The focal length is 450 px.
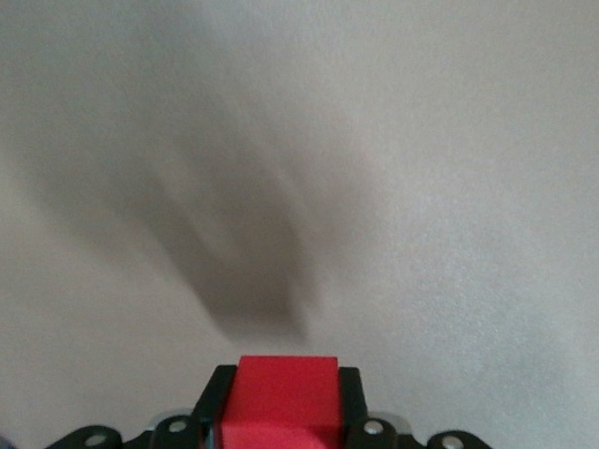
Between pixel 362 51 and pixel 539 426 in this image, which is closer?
pixel 362 51

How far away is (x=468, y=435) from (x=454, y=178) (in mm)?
97

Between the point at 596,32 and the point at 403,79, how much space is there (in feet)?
0.222

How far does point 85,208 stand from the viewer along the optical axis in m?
0.190

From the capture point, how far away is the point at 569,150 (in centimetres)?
16.4

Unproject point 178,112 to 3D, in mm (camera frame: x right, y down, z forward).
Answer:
(-46, -43, 175)

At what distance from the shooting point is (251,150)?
0.175 metres

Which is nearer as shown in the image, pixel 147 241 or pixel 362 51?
pixel 362 51

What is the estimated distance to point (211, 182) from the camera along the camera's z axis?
0.181 metres

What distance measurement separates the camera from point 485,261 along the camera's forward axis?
7.17 inches

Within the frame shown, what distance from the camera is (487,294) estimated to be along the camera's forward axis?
18.8 cm

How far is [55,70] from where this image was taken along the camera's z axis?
176mm

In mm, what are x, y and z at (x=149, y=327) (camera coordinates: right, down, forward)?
(-67, 46, 202)

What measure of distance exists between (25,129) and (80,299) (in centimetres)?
7.5

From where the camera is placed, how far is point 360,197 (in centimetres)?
17.7

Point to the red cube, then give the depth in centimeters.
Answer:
(279,428), 11.9 centimeters

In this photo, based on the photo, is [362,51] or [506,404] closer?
[362,51]
